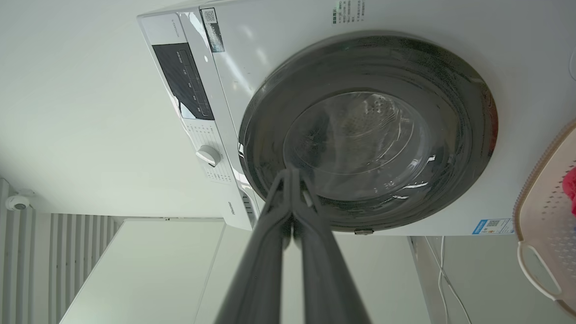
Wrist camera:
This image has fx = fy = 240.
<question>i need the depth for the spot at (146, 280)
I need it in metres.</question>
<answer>1.428 m</answer>
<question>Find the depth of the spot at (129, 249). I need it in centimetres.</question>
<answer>162.0 cm</answer>
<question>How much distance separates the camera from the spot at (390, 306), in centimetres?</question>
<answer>118.5 cm</answer>
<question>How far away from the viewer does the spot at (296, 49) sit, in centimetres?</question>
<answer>39.8 cm</answer>
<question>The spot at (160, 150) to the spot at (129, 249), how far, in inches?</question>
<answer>31.1 in</answer>
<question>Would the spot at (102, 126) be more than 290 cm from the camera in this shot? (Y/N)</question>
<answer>N</answer>
